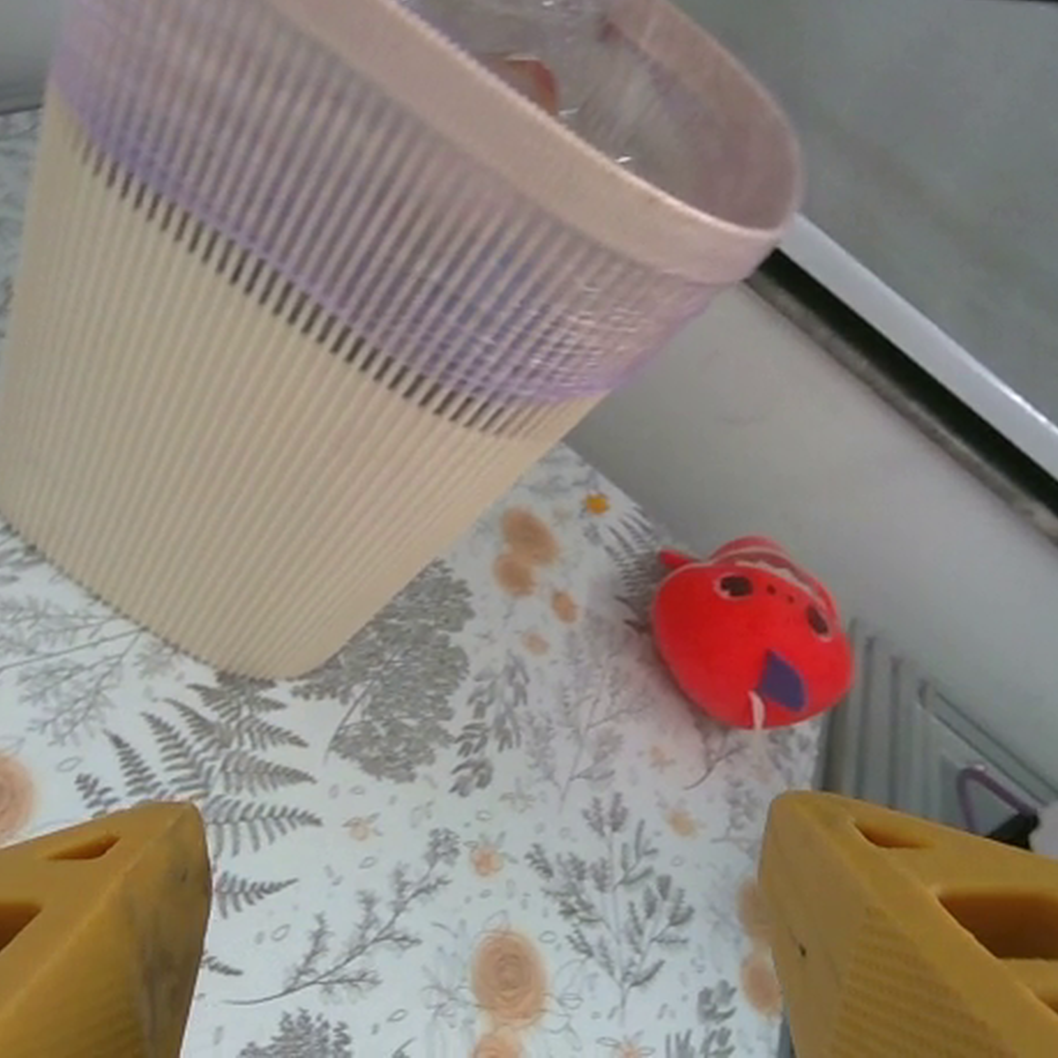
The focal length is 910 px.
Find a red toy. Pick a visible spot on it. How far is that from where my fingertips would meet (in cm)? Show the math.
Where the fingertips would meet: at (484, 842), depth ≈ 9.3 cm
Red toy: at (749, 641), depth ≈ 53.4 cm
Ahead = object depth - fingertip depth = 53.4 - 9.3 = 44.1 cm
Right of the fingertips ≈ 16.5 cm
Down from the fingertips ≈ 4.6 cm
Straight-line distance = √(ahead² + right² + down²) = √(44.1² + 16.5² + 4.6²) = 47.3 cm
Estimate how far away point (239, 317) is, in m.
0.29
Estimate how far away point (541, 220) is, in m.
0.24
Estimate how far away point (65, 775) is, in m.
0.36
